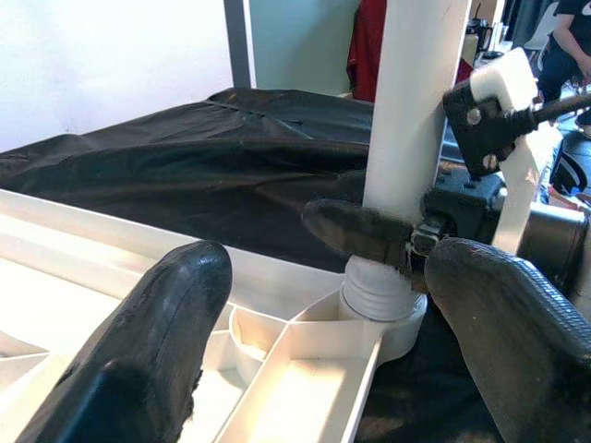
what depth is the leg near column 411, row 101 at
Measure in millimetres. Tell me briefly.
Estimated at 170 millimeters.

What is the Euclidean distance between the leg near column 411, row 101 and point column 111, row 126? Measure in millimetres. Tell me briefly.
Somewhere around 550 millimeters.

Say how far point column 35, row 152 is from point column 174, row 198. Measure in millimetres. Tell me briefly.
~187 millimeters

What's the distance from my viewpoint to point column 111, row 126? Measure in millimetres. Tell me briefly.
About 587 millimeters from the camera.

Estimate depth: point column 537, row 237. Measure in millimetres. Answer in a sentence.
It's about 171 millimeters away.

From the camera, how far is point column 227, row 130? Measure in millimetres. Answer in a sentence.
Point column 227, row 130 sits about 579 millimeters away.

